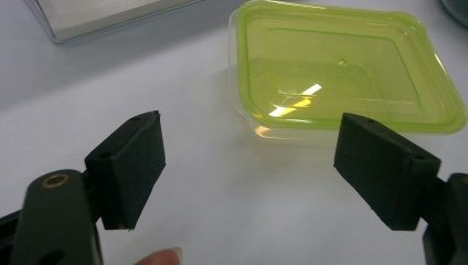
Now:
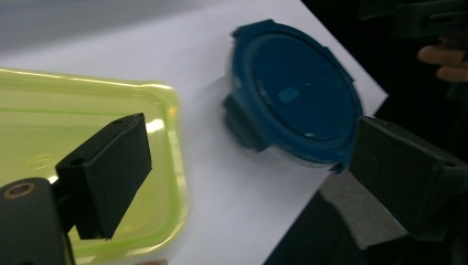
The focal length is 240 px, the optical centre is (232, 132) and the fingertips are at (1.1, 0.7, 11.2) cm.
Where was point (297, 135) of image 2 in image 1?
out of view
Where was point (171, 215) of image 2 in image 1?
[454, 110]
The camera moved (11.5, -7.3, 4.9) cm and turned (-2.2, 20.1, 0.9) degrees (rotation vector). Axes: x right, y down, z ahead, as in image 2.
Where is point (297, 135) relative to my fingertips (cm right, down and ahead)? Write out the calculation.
In image 1: out of view, so can't triangulate
Depth ≈ 18.6 cm
Right of the camera = (x − centre x) × depth ÷ focal length = (297 − 232) × 18.6 ÷ 240 = 5.0 cm
Down from the camera = (y − centre y) × depth ÷ focal length = (135 − 132) × 18.6 ÷ 240 = 0.2 cm
Offset = (right, down, depth) − fingertips = (5.0, 0.2, 18.6) − (1.1, 0.7, 11.2) = (3.9, -0.5, 7.4) cm
Is that point where the fingertips would close? no
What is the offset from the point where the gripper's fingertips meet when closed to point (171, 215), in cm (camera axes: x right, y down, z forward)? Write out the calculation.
In image 1: (454, 110)
Lens distortion: small
With the camera's turn undone = (454, 110) rotated by (2.2, -20.1, -0.9) degrees = (332, 104)
Shift in x = 332 − 171 = 161 px
Pixels from centre = 332 − 232 = 100 px
Depth = (focal length × move right − pixels from centre × move ahead) ÷ shift = (240 × 11.5 − 100 × 4.9) ÷ 161 = (2760 − 490) ÷ 161 = 2270 ÷ 161 = 14.1 cm
Right of the camera = (x − centre x) × depth ÷ focal length = (171 − 232) × 14.1 ÷ 240 = -3.6 cm
Down from the camera = (y − centre y) × depth ÷ focal length = (215 − 132) × 14.1 ÷ 240 = 4.9 cm
Offset = (right, down, depth) − fingertips = (-3.6, 4.9, 14.1) − (1.1, 0.7, 11.2) = (-4.7, 4.2, 2.9) cm
Is that point where the fingertips would close? no
